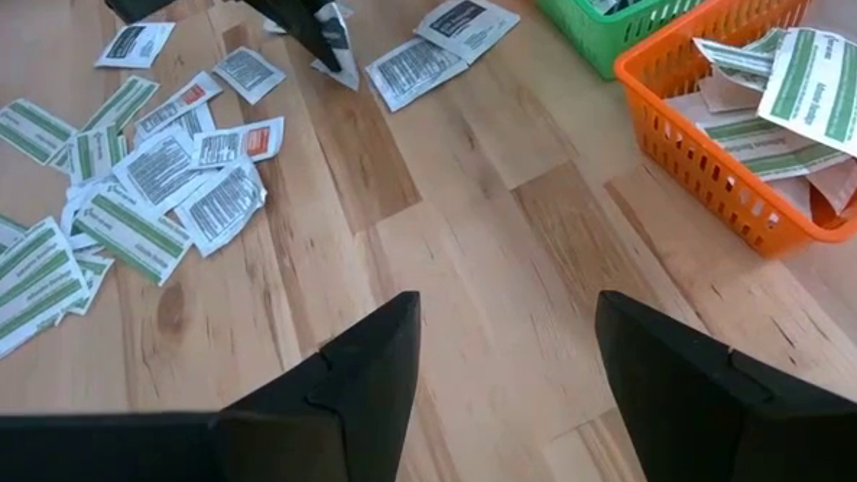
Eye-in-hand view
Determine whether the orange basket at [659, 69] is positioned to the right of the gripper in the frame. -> Yes
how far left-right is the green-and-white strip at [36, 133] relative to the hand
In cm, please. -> 34.2 centimeters left
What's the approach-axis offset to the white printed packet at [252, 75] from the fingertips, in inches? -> ~10.0 inches
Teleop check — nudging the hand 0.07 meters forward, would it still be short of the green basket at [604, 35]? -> Yes
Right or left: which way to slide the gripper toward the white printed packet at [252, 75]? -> Left
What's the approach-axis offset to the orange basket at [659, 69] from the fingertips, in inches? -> ~5.4 inches
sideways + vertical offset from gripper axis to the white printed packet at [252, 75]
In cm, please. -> 16.7 centimeters left / 4.0 centimeters up
